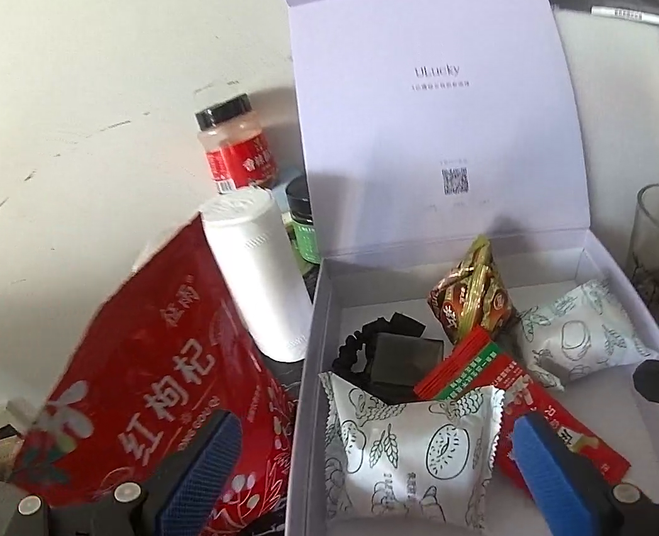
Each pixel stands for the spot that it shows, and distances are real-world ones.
Q: Find the distance between the spot at pixel (x=251, y=45) and the spot at pixel (x=326, y=513). Roughly is fine. Spell it out.
A: Eighteen inches.
Q: Depth to the spot at pixel (x=542, y=296), please. Roughly is fine. Spell it out.
A: Eleven inches.
Q: How big is the depth gap between the spot at pixel (x=132, y=38) and the spot at pixel (x=568, y=52)? Roughly is fine. Spell it out.
A: Four inches.
Q: How far off is the spot at pixel (x=344, y=529) from whoever took this picture? Roughly is fine. Spell it out.
A: Seven inches.
